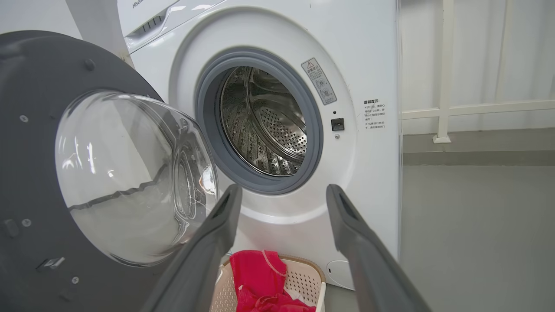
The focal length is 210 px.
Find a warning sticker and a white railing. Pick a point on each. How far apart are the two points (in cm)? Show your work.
Warning sticker: at (311, 66), depth ≈ 35.4 cm
White railing: at (445, 111), depth ≈ 101.0 cm
Gap in the image plane ≈ 77.8 cm
Depth gap = 101.0 - 35.4 = 65.6 cm
Straight-line distance = sqrt(gap in the image plane^2 + depth gap^2) = sqrt(77.8^2 + 65.6^2) = 101.8 cm
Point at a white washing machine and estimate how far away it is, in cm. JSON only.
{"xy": [274, 68], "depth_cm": 38.2}
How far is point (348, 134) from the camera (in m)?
0.38
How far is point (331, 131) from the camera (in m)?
0.39
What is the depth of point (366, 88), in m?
0.32
